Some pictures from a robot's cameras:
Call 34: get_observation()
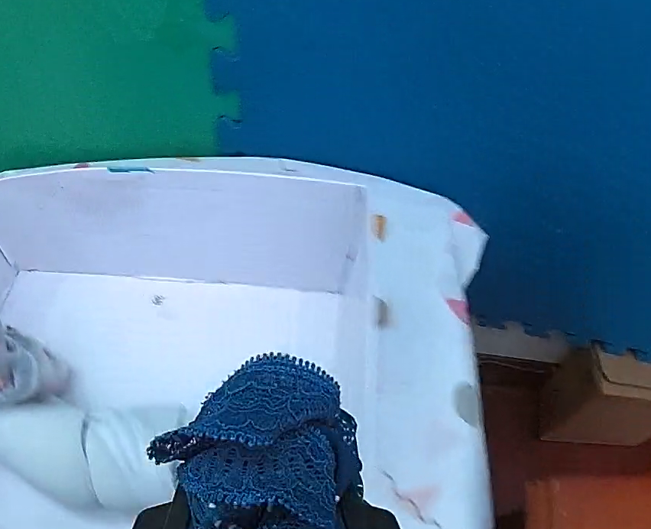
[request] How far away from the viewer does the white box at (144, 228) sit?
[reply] 32.6 cm
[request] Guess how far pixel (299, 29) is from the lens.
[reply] 36.5 cm
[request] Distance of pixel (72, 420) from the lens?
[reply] 24.2 cm
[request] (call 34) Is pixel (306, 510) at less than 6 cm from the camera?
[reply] No
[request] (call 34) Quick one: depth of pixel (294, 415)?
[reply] 10.0 cm
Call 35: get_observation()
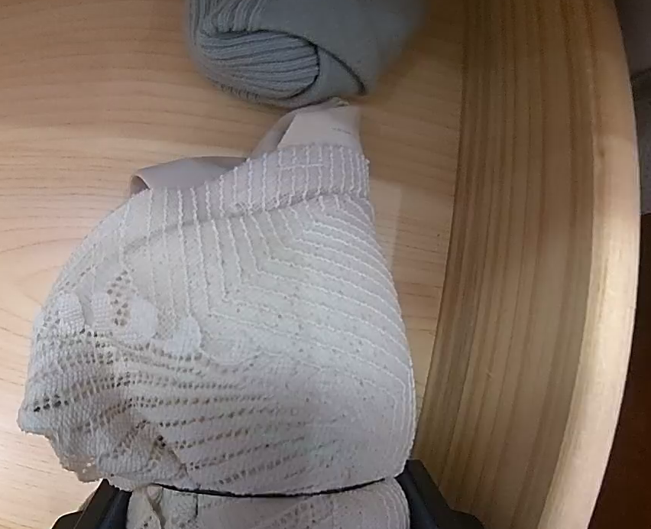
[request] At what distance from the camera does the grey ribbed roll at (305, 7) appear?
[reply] 12.7 cm
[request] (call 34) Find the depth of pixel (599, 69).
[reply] 34.8 cm
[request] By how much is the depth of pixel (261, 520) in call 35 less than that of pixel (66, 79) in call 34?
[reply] 31.2 cm
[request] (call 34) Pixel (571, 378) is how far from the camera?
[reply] 72.1 cm
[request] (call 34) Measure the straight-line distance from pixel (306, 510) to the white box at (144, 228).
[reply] 28.5 cm
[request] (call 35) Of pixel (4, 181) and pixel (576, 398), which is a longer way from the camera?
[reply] Pixel (4, 181)
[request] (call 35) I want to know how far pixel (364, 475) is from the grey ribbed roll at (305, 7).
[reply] 12.7 cm
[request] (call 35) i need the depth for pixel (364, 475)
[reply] 9.1 cm
